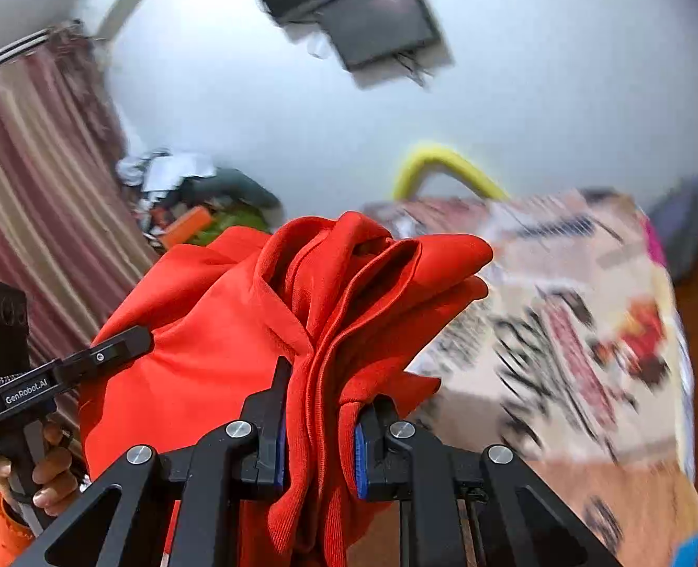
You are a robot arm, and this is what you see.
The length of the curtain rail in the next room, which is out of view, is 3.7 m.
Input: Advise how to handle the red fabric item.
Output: Grip its bunched folds firmly and move it slowly so that it doesn't slip or snag.
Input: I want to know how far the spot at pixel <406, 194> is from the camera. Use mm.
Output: 1414 millimetres
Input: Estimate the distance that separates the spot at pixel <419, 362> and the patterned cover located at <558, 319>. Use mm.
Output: 251 millimetres
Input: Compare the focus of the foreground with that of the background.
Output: The foreground grippers and the cloth they hold look fairly sharp, while the background is blurry.
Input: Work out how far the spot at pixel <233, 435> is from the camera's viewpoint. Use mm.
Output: 67 millimetres
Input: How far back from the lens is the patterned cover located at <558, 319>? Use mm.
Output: 449 millimetres
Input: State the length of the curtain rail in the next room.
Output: The curtain rail in the next room is 3.7 m long.
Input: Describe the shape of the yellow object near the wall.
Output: It is a rounded tube bent into an arch.
